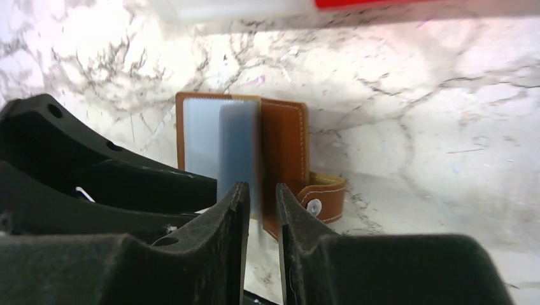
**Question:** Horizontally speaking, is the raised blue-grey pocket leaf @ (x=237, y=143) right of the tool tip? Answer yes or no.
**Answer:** no

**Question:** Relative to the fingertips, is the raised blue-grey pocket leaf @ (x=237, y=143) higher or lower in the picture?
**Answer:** higher

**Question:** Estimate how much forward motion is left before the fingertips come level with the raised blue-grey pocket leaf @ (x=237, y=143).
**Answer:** about 1.5 inches

